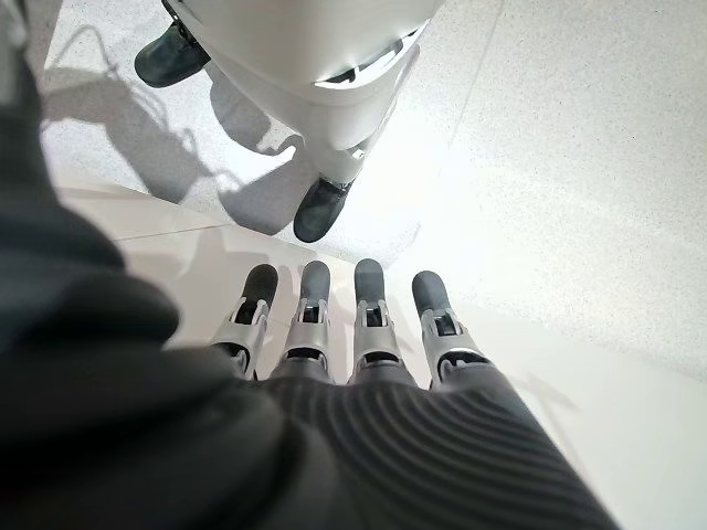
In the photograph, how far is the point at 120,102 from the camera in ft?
1.773

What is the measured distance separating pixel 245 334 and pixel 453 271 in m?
0.549

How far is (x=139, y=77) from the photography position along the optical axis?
535mm

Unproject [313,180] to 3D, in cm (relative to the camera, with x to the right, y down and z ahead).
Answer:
(-2.6, -10.6, 56.1)

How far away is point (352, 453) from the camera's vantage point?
2.53 inches

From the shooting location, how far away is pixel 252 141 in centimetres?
55.3

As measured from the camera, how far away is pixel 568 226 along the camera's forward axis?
595 millimetres

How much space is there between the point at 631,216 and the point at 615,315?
16.8cm

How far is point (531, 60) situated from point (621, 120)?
0.578ft

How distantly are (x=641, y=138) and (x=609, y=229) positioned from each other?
0.152 m

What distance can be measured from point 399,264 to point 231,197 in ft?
0.995

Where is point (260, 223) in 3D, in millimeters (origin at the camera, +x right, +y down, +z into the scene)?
(-113, -36, 564)

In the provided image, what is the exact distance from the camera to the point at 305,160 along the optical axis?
55.8 centimetres

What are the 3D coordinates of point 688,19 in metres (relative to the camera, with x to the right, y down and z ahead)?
(0.574, -0.362, 0.562)

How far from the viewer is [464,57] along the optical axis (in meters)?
0.562

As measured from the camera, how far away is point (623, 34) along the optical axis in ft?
1.852

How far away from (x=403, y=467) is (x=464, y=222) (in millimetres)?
580

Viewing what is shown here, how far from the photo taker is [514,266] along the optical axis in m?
0.603
